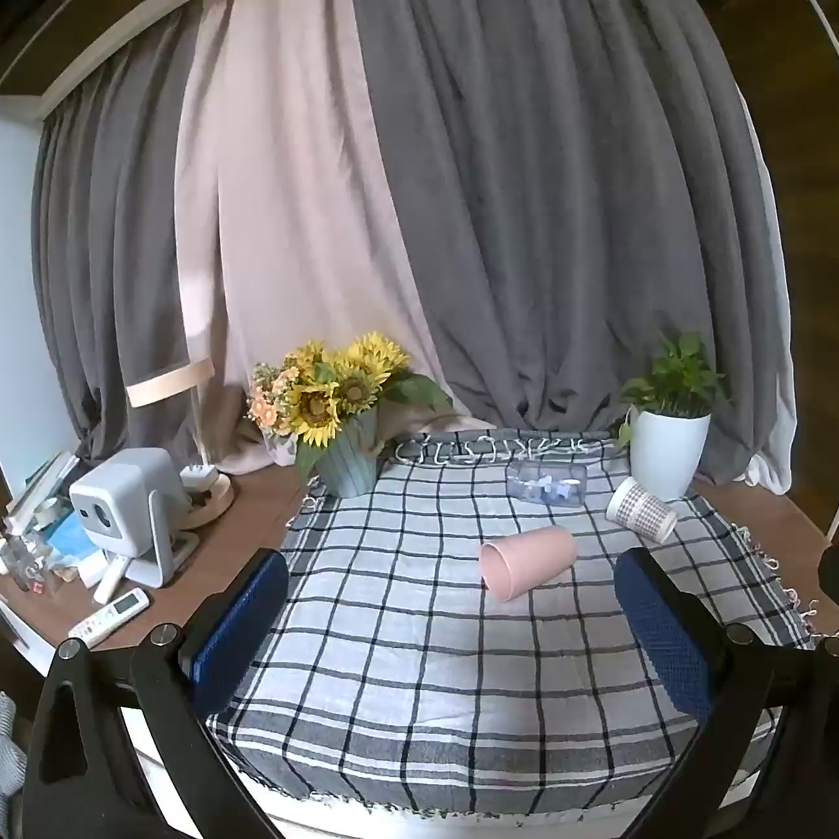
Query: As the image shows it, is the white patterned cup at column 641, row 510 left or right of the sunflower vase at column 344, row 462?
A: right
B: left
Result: A
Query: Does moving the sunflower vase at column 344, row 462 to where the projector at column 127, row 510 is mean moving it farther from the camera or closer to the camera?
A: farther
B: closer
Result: B
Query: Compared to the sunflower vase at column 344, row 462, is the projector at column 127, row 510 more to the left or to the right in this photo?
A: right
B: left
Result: B
